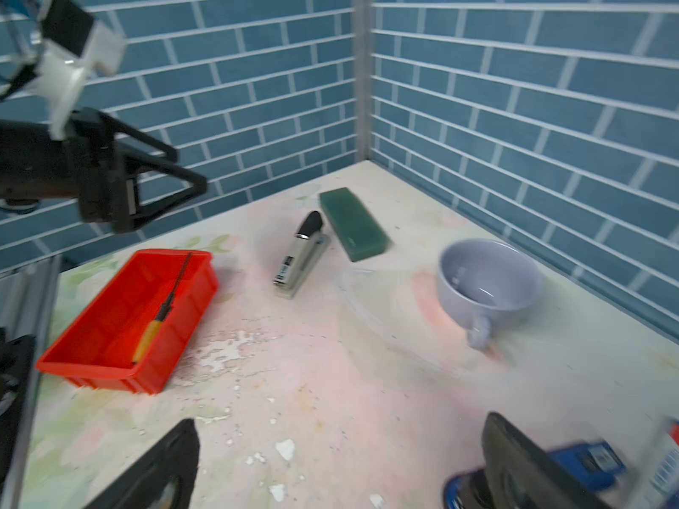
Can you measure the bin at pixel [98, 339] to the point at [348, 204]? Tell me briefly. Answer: About 45.8 centimetres, straight-line.
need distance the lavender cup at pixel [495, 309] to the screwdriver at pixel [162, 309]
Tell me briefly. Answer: About 42.6 centimetres.
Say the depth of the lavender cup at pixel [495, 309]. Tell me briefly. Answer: Depth: 31.6 centimetres.
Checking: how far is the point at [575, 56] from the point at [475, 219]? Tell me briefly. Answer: Roughly 28.1 centimetres.
